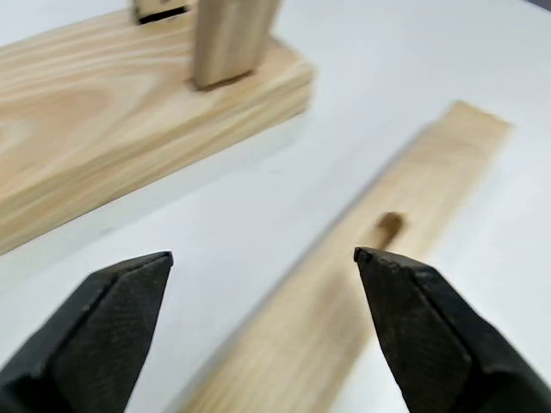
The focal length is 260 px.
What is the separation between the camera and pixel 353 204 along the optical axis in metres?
0.151

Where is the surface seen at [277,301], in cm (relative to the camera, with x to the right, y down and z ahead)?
(0.3, 2.9, 10.7)

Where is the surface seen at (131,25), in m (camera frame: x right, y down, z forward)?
(-0.096, -0.142, 0.180)

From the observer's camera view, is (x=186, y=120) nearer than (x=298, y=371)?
No

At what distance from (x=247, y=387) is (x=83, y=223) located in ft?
0.381

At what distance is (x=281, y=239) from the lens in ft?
0.455

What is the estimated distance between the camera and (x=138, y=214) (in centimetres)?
14.0

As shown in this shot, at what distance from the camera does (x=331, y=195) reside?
154mm

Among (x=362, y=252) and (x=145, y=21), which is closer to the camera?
(x=362, y=252)

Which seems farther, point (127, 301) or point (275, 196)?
point (275, 196)

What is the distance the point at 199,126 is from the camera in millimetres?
147

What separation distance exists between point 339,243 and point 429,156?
8.1 centimetres

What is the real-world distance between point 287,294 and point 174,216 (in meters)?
0.076

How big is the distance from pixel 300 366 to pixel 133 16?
0.800 ft

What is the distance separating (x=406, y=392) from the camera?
69 mm

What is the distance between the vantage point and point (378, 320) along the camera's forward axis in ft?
0.279

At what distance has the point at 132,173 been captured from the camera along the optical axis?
0.141 metres

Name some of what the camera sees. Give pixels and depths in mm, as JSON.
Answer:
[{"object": "seat board", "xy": [129, 111], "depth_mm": 141}]
